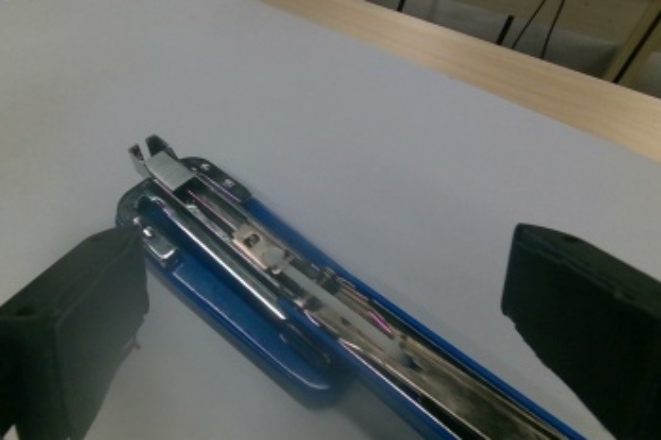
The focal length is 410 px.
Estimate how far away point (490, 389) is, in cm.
11.5
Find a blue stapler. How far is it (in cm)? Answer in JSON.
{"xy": [322, 333], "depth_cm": 13.4}
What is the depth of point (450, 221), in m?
0.197
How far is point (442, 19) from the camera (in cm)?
169.9
